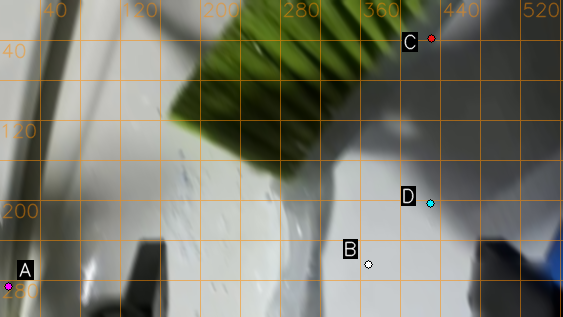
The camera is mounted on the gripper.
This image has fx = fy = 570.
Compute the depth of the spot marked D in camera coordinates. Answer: 0.259 m
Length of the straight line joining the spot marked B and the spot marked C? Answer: 0.104 m
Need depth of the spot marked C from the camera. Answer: 0.205 m
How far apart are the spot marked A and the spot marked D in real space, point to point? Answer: 0.188 m
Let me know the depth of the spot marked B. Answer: 0.258 m
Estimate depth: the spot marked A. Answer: 0.234 m
